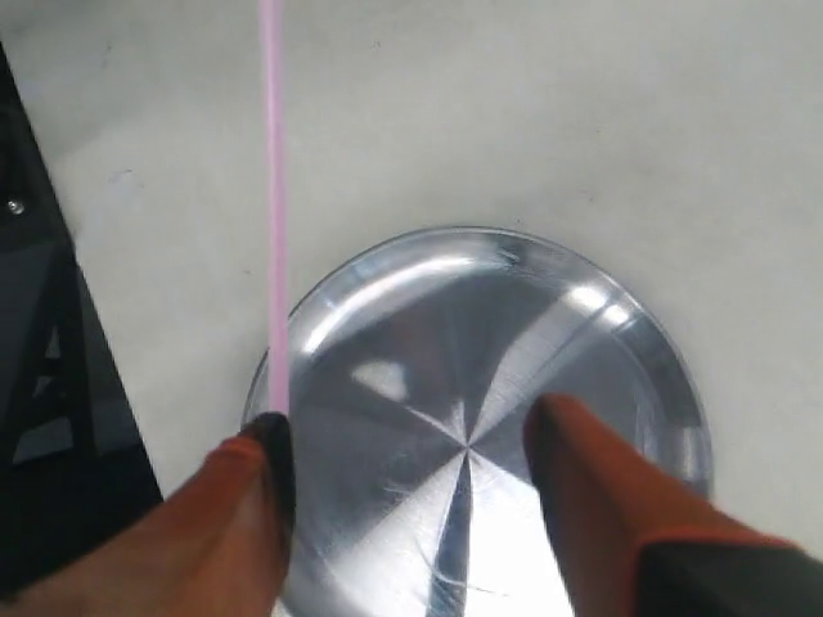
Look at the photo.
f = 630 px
Input: How far does the hand need to go straight ahead to be even with the stick located at [277, 192]?
A. 49.8 inches
B. 31.5 inches
C. 12.6 inches
D. 20.0 inches
Output: C.
Input: My fingers vs the plate located at [616, 334]: how far apart, left to right?
A. right 4.8 inches
B. left 4.8 inches
Output: A.
Input: In this picture, how far from the camera is the plate located at [616, 334]?
A. 14.7 inches
B. 22.2 inches
Output: A.
Input: State the lateral offset of the stick located at [277, 192] with respect to the gripper tips.
A. left 3.4 inches
B. right 3.4 inches
Output: A.
